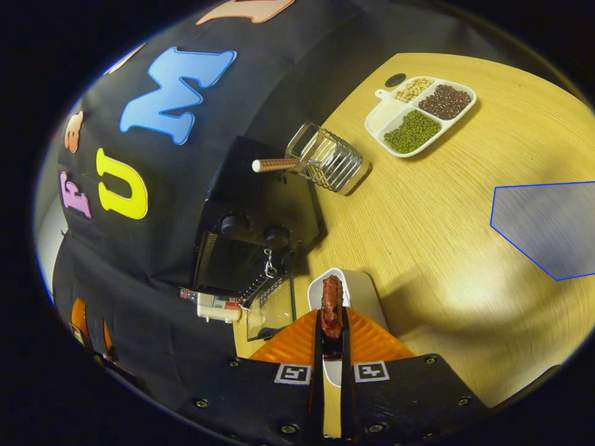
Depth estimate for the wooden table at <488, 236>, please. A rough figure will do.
104 mm.
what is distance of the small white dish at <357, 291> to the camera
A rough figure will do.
175 mm.
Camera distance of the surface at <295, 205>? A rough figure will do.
307 mm.
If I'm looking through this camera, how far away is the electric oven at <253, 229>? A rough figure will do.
266 mm.
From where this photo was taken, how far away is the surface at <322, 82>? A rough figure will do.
370 mm.
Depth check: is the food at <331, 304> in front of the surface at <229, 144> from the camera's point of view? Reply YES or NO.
YES.
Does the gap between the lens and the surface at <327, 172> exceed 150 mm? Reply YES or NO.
YES.
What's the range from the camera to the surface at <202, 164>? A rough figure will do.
536 mm.
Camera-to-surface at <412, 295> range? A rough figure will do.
155 mm.
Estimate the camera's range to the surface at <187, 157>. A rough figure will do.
513 mm.
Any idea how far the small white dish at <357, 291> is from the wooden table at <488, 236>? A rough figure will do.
135 mm.
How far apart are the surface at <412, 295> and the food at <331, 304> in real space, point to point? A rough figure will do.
107 mm.
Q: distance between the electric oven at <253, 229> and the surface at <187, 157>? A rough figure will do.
444 mm.
